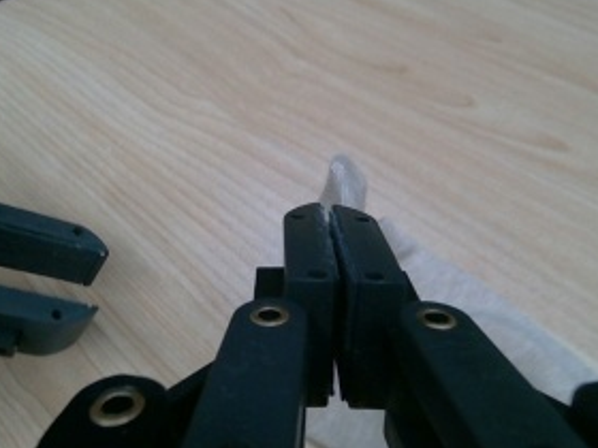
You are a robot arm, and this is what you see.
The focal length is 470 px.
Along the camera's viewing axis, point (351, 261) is 8.4 cm out.
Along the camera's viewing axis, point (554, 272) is 18.2 cm out.
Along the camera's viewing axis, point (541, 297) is 17.5 cm out.
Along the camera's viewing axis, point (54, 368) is 15.9 cm out.
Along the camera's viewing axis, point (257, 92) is 24.8 cm out.
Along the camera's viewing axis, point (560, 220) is 19.7 cm out.
